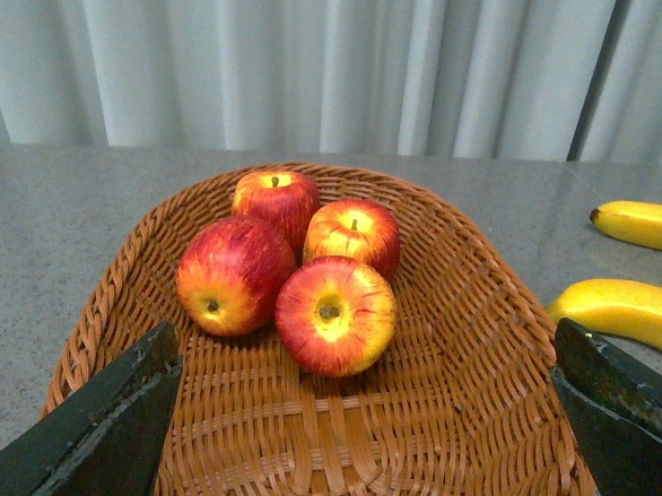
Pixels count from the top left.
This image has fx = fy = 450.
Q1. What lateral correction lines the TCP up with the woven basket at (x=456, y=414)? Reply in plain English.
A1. Just about 68 millimeters to the right.

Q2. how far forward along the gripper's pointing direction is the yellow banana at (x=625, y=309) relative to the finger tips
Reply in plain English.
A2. Close to 163 millimeters.

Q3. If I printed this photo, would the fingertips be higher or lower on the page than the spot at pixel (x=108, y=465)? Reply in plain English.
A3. In the photo, the fingertips appear higher than the spot at pixel (x=108, y=465).

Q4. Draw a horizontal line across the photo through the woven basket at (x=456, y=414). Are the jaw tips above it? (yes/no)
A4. Yes.

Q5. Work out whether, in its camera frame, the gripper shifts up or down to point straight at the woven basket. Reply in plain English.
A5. In the picture, down.

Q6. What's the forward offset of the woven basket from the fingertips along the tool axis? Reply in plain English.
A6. About 87 millimeters.

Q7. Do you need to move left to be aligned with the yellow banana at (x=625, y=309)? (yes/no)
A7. No

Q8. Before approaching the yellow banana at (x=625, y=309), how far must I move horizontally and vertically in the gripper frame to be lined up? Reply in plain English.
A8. It's 204 millimeters to the right and 131 millimeters down.

